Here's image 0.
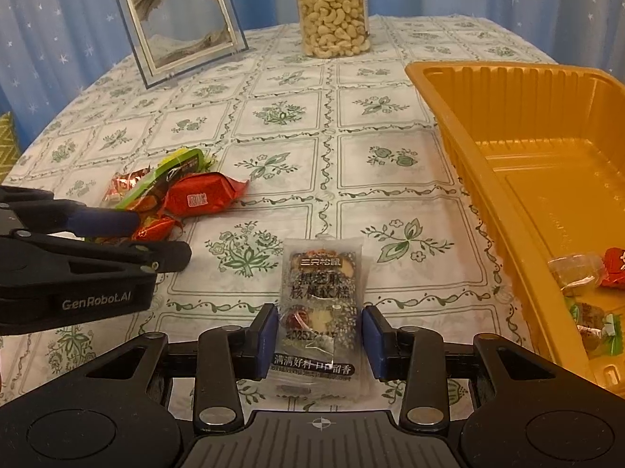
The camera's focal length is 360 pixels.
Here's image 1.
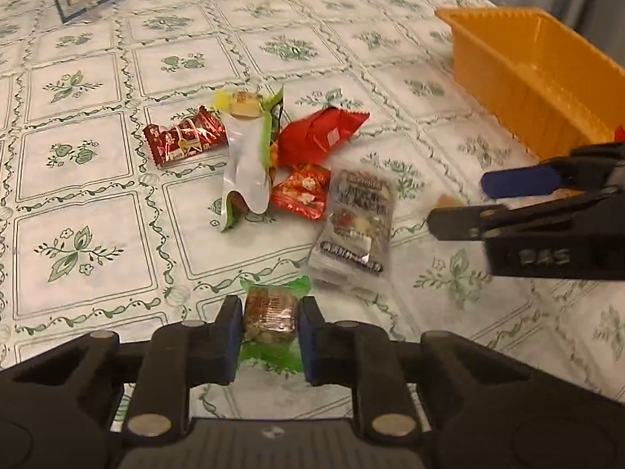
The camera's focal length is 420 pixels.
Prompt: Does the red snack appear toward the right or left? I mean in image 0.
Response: right

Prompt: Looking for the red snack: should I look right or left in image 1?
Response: left

